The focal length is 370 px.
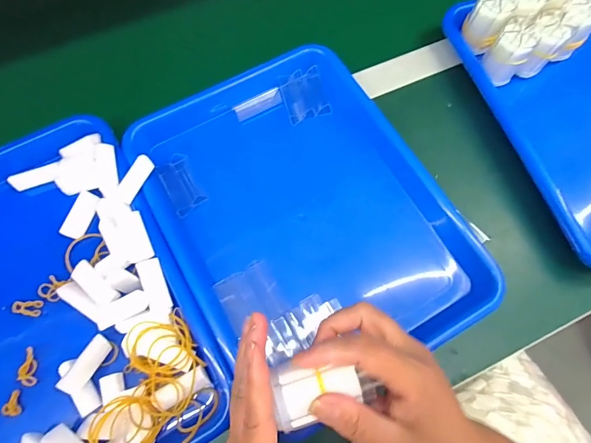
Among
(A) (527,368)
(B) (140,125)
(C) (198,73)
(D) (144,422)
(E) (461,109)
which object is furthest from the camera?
(A) (527,368)

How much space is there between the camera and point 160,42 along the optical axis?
537 mm

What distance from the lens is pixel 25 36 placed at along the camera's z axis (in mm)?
1469

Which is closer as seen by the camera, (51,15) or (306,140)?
(306,140)

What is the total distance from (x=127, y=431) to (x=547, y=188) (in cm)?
43.3

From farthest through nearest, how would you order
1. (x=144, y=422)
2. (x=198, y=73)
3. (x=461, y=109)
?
(x=198, y=73)
(x=461, y=109)
(x=144, y=422)

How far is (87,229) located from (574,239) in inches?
18.47

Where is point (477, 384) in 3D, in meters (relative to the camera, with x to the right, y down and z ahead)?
(0.404, 0.362, 0.829)

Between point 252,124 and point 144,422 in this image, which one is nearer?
point 144,422

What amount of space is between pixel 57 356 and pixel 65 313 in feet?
0.12

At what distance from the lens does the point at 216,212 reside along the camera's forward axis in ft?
1.25

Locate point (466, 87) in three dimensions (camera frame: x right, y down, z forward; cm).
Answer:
(19.6, -15.4, 43.0)

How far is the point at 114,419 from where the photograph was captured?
11.14 inches

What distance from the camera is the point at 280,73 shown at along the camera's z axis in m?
0.41

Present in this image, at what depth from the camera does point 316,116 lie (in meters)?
0.41

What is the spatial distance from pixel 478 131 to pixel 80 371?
1.488ft

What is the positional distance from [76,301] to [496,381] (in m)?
0.87

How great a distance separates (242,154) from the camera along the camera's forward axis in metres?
0.41

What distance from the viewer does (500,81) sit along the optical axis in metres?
0.42

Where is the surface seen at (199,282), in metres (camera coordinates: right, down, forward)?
(-0.087, 0.054, 0.336)

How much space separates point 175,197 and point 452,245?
0.28m

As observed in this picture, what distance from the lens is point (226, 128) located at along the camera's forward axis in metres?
0.41

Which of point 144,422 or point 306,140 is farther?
point 306,140
